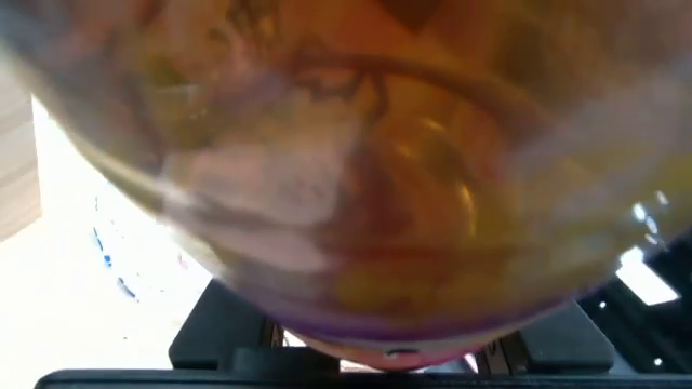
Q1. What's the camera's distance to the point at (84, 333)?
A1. ~32.5 cm

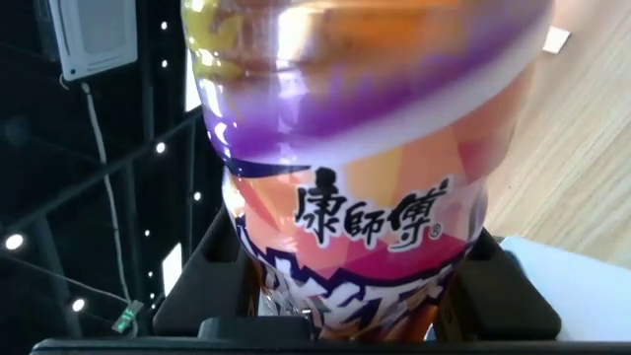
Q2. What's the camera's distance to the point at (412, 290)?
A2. ~7.2 cm

